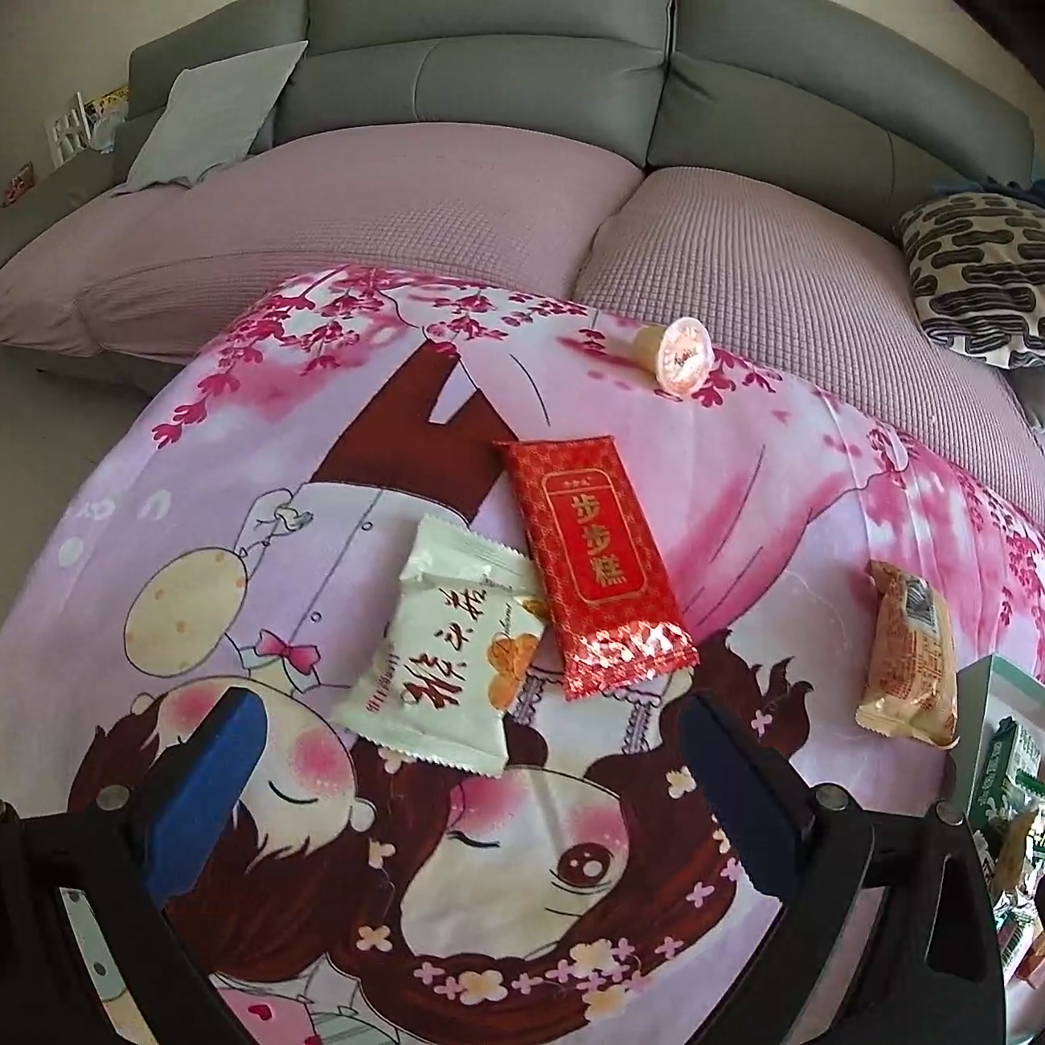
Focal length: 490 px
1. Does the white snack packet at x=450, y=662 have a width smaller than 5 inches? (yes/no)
yes
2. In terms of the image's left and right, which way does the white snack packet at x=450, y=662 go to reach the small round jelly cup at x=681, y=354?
right
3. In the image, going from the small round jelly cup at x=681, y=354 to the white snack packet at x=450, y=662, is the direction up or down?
down
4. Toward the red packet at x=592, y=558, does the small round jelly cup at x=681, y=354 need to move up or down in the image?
down
